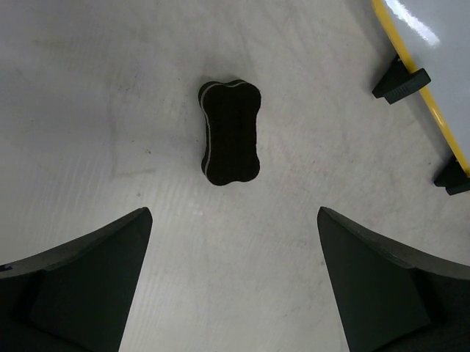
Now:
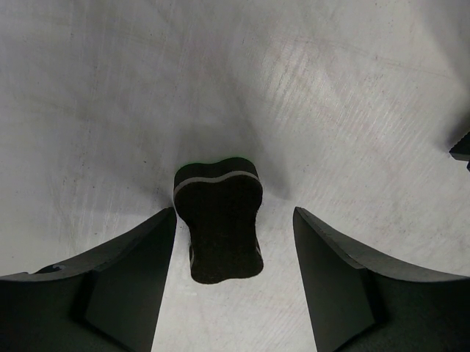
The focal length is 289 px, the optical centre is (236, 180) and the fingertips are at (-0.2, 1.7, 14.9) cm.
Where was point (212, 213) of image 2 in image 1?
[229, 112]
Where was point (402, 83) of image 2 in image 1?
[338, 41]
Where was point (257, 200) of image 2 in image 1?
[258, 104]
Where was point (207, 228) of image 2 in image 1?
[224, 125]
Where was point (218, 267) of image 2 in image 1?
[228, 167]
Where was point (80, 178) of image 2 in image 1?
[131, 88]
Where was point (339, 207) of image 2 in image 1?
[307, 134]
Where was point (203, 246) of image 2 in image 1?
[219, 143]
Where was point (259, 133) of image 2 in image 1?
[255, 65]
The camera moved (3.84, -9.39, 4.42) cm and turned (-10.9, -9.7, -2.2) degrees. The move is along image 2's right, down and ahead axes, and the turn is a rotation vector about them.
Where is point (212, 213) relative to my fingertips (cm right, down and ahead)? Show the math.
In image 1: (229, 112)
Lens distortion: small
Corrected for the turn = (229, 112) rotated by (10.9, 9.7, 2.2) degrees = (284, 50)
Shift in y = 50 − 213 = -163 px
Pixels from centre = 50 − 180 = -130 px
Depth = (focal length × move down − pixels from centre × move ahead) / shift = (289 × (-9.39) − (-130) × 4.42) / (-163) = (-2713.71 − (-574.6)) / (-163) = -2139.11 / (-163) = 13.1 cm
Right of the camera = (x − centre x) × depth / focal length = (212 − 236) × 13.1 / 289 = -1.1 cm
Down from the camera = (y − centre y) × depth / focal length = (213 − 180) × 13.1 / 289 = 1.5 cm
From the fingertips = (right, down, depth) − fingertips = (-1.1, 1.5, 13.1) − (-0.2, 1.7, 14.9) = (-0.9, -0.2, -1.8) cm
If I closed now, would that point be between the fingertips? maybe
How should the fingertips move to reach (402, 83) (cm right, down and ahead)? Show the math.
In image 1: (338, 41)
Lens distortion: small
Corrected for the turn = (338, 41) rotated by (10.9, 9.7, 2.2) degrees = (423, -45)
Shift in y = -45 − 83 = -128 px
Pixels from centre = -45 − 180 = -225 px
Depth = (focal length × move down − pixels from centre × move ahead) / shift = (289 × (-9.39) − (-225) × 4.42) / (-128) = (-2713.71 − (-994.5)) / (-128) = -1719.21 / (-128) = 13.4 cm
Right of the camera = (x − centre x) × depth / focal length = (402 − 236) × 13.4 / 289 = 7.7 cm
Down from the camera = (y − centre y) × depth / focal length = (83 − 180) × 13.4 / 289 = -4.5 cm
From the fingertips = (right, down, depth) − fingertips = (7.7, -4.5, 13.4) − (-0.2, 1.7, 14.9) = (7.9, -6.2, -1.5) cm
If I closed now, would that point be between the fingertips? no
